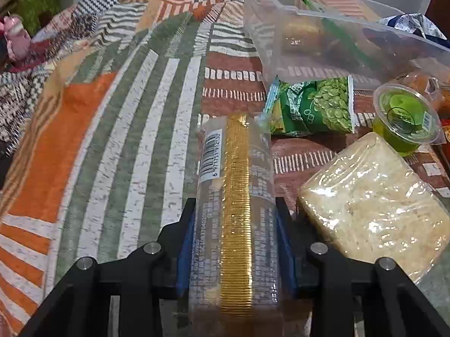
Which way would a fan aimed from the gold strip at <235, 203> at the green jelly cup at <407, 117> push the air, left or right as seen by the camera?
right

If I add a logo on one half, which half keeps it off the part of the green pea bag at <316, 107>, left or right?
left

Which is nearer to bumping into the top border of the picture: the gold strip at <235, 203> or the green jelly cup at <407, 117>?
the green jelly cup

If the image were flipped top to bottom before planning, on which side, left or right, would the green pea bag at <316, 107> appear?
right

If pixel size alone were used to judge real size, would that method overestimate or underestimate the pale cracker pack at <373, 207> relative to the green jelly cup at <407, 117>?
overestimate

